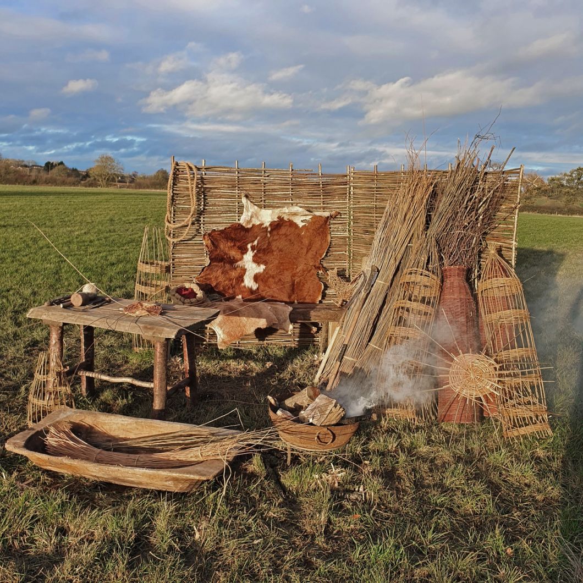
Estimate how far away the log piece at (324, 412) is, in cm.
320.3
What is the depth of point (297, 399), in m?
3.48
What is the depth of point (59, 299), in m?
4.09
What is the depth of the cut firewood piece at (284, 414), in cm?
315.8
